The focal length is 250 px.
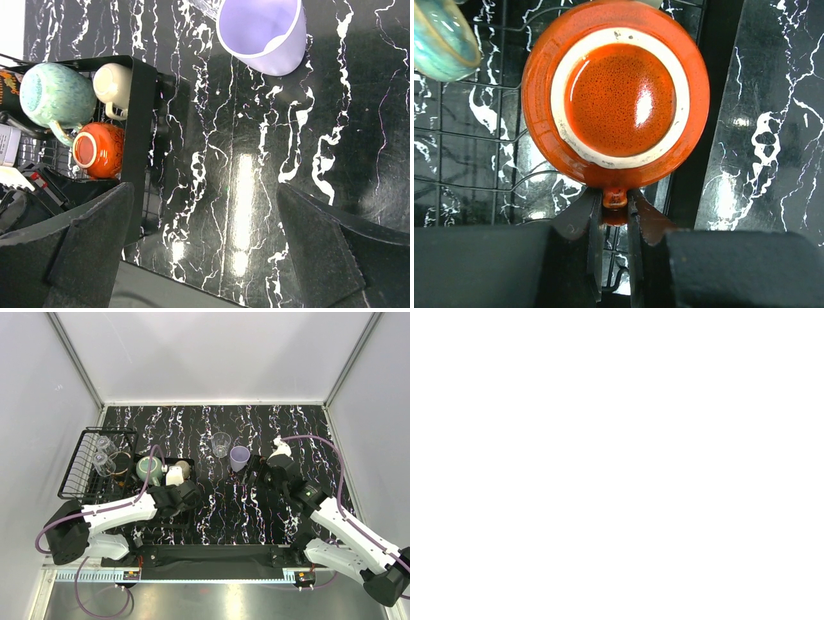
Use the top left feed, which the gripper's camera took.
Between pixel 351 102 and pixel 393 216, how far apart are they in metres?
0.128

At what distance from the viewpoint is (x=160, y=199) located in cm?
40.8

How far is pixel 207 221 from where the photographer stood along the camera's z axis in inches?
14.39

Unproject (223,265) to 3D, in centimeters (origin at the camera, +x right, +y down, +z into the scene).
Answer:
(2.3, 15.3, 35.2)

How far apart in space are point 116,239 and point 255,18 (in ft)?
0.845

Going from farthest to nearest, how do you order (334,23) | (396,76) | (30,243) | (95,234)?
(334,23), (396,76), (95,234), (30,243)

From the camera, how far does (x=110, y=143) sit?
0.345 meters

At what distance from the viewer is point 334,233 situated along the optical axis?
0.082 meters

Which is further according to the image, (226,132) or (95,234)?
(226,132)

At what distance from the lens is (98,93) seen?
36.4 cm

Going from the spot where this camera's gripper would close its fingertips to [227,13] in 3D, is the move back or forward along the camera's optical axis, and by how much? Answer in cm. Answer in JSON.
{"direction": "forward", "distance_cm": 9.4}

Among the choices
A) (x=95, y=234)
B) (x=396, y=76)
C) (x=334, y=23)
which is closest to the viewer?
(x=95, y=234)

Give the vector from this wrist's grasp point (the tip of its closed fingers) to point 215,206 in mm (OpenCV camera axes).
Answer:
(13, 51, 210)

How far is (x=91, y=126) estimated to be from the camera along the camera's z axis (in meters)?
0.350

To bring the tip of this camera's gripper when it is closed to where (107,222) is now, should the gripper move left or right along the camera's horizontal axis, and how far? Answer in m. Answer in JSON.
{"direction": "left", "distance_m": 0.043}

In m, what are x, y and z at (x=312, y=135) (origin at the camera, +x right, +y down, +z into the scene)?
(0.124, -0.025, 0.297)

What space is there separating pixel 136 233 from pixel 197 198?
0.357 ft

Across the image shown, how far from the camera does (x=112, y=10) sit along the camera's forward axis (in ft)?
1.538

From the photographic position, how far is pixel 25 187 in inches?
10.50

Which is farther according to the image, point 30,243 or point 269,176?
point 269,176

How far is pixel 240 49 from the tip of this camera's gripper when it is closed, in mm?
178

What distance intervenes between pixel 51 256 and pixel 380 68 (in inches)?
12.73

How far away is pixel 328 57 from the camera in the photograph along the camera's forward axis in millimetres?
289

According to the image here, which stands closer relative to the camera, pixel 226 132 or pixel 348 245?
pixel 348 245

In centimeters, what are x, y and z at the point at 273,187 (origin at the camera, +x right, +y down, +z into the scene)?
(8.4, 3.9, 31.9)

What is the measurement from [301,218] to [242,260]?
25.4cm

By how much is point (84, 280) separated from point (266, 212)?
0.865 feet
